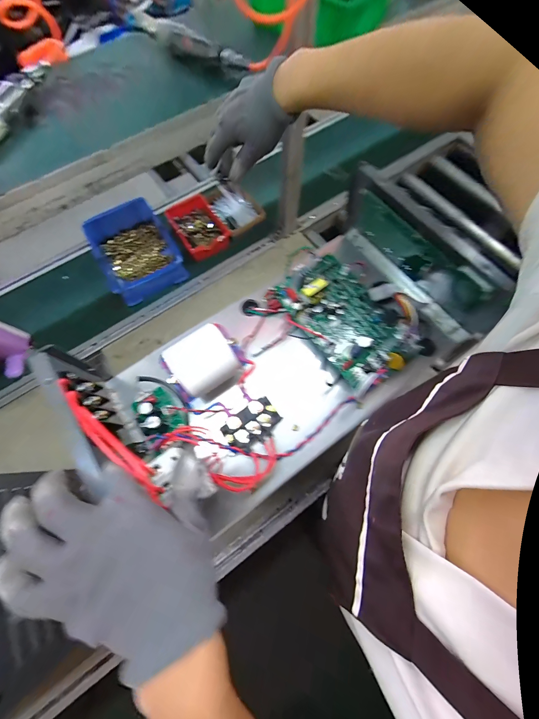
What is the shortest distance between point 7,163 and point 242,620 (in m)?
1.574

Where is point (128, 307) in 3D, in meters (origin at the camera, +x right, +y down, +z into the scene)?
(-0.416, -0.156, 0.796)

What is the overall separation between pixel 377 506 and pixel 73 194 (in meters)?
0.644

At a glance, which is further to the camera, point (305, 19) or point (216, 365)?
point (305, 19)

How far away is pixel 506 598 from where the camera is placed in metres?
0.156

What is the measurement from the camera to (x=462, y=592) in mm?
170

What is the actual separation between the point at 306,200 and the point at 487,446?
125.2 cm

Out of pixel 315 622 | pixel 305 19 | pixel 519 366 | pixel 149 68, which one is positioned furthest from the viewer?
pixel 315 622

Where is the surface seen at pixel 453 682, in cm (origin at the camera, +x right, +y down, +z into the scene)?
(10.3, 18.0, 15.8)

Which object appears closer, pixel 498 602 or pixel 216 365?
pixel 498 602

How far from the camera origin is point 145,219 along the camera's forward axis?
2.835 feet

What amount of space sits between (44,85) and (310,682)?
184.6 cm

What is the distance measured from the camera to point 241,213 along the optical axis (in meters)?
0.887

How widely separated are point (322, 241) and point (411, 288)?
552 mm

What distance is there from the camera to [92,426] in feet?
0.789

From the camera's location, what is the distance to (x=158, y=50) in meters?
0.501

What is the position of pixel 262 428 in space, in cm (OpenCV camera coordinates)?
(-1.0, 8.6, 34.6)

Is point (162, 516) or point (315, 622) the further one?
point (315, 622)

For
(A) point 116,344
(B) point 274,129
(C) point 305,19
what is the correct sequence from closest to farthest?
1. (B) point 274,129
2. (C) point 305,19
3. (A) point 116,344

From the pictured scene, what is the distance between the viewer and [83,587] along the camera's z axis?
0.557 feet

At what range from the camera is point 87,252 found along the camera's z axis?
2.604 feet

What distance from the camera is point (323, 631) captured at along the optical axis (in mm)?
1103

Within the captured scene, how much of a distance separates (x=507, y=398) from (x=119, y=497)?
0.285 metres
